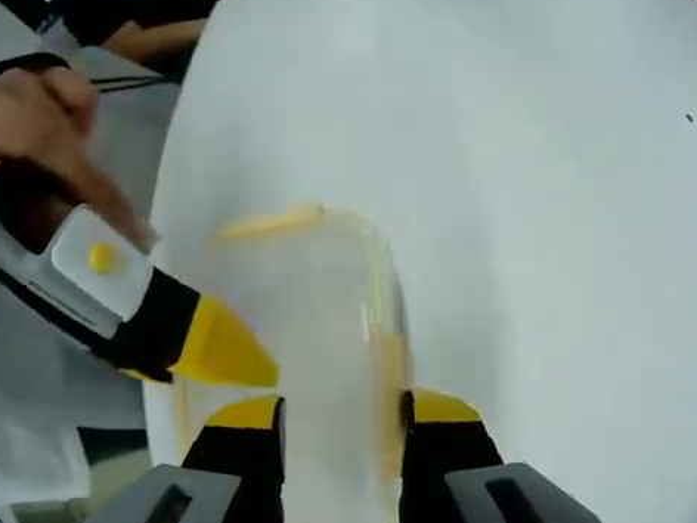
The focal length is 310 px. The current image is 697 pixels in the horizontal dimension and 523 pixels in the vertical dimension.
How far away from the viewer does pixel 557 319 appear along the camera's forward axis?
163 millimetres

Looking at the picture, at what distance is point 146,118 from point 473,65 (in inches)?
15.17

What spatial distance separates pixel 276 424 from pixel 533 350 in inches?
6.18

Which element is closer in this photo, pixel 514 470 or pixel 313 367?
pixel 514 470

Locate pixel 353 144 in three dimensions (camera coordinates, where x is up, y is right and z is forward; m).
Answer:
(0.092, 0.004, 0.234)

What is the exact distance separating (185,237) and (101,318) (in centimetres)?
21.7

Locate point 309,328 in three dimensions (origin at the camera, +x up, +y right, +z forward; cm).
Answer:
(-4.6, -2.6, 20.7)

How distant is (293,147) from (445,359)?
20.2cm

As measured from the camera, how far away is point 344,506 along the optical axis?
0.550 ft

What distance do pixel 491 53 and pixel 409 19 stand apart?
0.102 meters

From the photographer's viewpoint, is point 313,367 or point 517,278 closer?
point 517,278

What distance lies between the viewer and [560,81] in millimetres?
197

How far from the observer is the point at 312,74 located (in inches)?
10.61

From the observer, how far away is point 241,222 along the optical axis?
0.804ft

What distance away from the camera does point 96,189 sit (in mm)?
77

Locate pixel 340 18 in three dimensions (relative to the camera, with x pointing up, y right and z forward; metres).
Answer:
(0.287, -0.007, 0.289)

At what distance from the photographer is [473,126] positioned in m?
0.210

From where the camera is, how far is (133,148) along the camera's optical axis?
0.979ft

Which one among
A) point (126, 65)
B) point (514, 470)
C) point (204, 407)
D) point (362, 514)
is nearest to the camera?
point (514, 470)

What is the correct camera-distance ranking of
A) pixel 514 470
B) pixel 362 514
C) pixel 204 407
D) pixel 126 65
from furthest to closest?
1. pixel 126 65
2. pixel 204 407
3. pixel 362 514
4. pixel 514 470

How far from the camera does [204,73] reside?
0.334 m

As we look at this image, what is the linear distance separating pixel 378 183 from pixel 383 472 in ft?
0.651

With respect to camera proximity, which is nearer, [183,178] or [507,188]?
[507,188]
